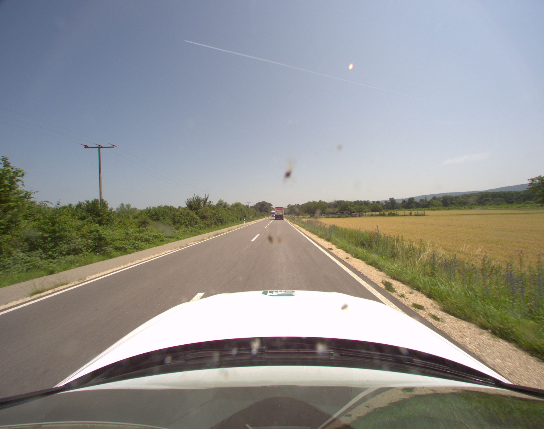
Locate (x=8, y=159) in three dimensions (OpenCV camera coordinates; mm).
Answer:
(-9831, -1964, 7488)

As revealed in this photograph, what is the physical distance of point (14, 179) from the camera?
7060mm

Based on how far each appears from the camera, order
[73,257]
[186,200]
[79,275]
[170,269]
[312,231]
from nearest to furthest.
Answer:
[170,269] < [79,275] < [73,257] < [312,231] < [186,200]

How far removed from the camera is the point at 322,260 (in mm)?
6571

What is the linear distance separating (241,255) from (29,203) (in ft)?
27.3

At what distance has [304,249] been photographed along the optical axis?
8723mm

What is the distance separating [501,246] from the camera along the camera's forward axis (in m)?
10.3

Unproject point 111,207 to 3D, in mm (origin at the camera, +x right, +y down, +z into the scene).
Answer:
(-20996, -699, 25993)

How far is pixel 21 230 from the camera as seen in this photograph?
836cm

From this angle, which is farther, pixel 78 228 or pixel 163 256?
pixel 78 228

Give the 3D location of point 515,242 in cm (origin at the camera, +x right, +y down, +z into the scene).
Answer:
(1287, 157, 1092)

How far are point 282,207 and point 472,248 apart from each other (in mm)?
55910

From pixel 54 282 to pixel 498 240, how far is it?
66.9ft

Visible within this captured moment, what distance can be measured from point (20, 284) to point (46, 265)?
52.4 inches

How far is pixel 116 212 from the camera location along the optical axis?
2670cm

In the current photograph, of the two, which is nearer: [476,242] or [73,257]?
[73,257]

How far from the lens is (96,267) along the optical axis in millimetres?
8114

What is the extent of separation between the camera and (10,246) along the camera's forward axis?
675cm

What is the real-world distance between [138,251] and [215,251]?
19.8ft

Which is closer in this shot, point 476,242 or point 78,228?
point 78,228

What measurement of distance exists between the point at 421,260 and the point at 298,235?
901 centimetres

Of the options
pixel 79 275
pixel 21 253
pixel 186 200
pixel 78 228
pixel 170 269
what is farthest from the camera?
pixel 186 200

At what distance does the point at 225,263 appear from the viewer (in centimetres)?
649
